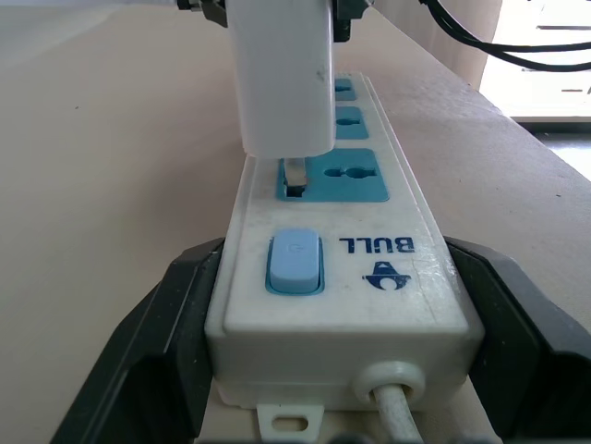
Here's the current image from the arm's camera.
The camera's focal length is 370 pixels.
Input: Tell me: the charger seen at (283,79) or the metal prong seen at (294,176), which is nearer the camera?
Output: the charger
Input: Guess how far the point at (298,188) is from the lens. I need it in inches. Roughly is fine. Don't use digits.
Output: four inches
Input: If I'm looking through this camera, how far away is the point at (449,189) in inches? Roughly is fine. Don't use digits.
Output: seven inches
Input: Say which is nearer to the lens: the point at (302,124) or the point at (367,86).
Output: the point at (302,124)
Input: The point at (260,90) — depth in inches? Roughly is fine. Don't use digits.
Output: three inches
